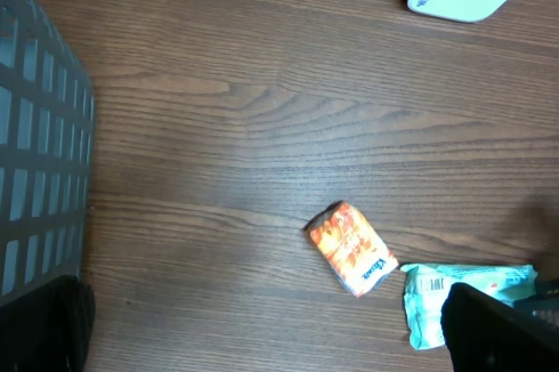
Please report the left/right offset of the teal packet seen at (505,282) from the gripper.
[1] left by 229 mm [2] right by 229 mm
2
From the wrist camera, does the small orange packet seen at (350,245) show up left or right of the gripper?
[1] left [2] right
2
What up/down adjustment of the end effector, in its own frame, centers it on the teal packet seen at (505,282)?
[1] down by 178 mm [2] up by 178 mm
1
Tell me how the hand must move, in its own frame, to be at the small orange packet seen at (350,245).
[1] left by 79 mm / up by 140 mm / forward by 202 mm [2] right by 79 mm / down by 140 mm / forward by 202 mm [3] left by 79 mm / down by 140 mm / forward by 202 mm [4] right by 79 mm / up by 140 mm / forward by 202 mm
2
